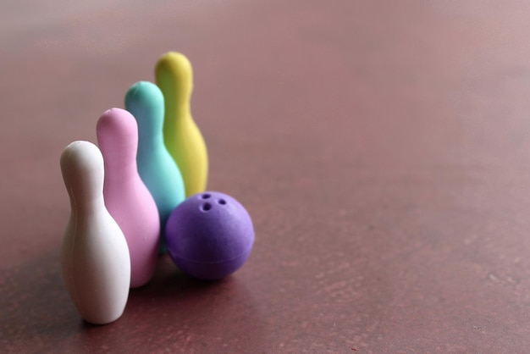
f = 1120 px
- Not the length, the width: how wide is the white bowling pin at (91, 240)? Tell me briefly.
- The width across the white bowling pin at (91, 240) works out to 1.3 cm.
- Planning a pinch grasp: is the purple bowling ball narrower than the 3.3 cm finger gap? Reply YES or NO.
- YES
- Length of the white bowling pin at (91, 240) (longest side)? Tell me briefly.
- From one end to the other, the white bowling pin at (91, 240) is roughly 3.7 cm.
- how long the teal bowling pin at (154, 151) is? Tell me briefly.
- The span of the teal bowling pin at (154, 151) along its longest direction is 3.8 cm.
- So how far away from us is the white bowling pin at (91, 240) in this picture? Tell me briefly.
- The estimated depth of the white bowling pin at (91, 240) from the camera is 22.8 cm.
